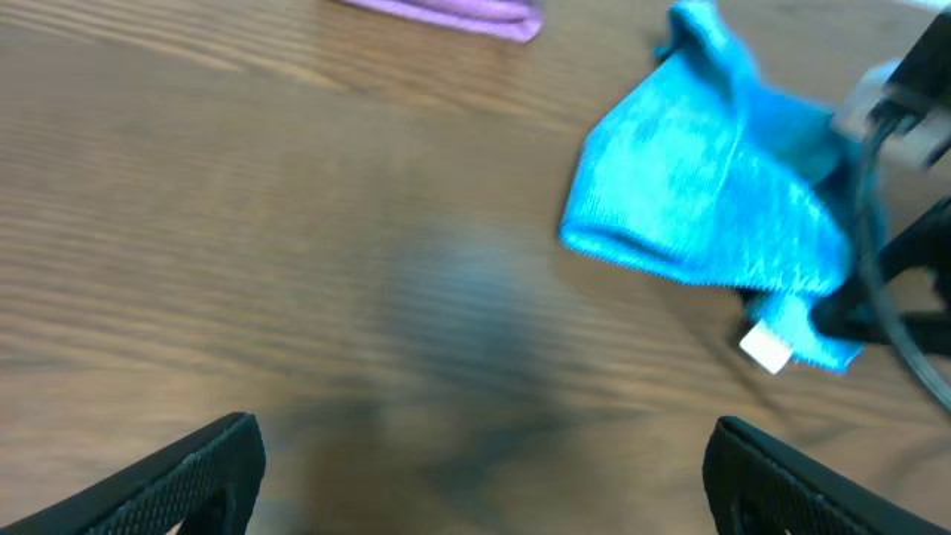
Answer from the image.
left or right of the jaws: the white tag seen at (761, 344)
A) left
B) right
B
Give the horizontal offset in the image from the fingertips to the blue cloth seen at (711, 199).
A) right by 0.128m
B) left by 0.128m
A
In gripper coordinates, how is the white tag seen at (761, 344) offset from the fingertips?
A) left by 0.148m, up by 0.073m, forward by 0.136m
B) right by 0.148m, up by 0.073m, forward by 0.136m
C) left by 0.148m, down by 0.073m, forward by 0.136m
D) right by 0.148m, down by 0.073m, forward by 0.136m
D
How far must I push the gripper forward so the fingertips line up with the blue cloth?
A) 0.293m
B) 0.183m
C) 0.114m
B
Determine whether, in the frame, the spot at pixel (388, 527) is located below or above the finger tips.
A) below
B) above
A
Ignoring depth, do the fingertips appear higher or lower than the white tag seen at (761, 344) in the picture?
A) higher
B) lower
B
